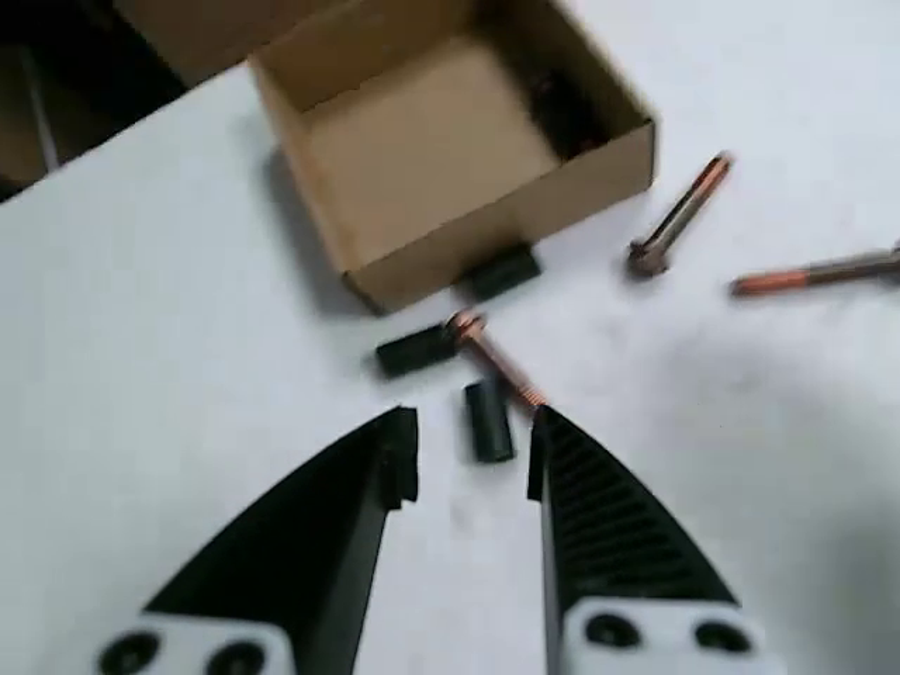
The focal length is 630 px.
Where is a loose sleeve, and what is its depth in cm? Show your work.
Pixel: (490, 418)
Edges: (481, 380), (495, 462)
Size in the image = sqrt((495 - 481)**2 + (462 - 380)**2) = 83 px
True size ~ 3.6 cm
Depth = focal length * true size / size in the image = 630 * 3.6 / 83 = 27.3 cm
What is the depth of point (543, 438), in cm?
12.8
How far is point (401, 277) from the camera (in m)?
0.286
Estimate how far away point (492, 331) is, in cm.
29.6
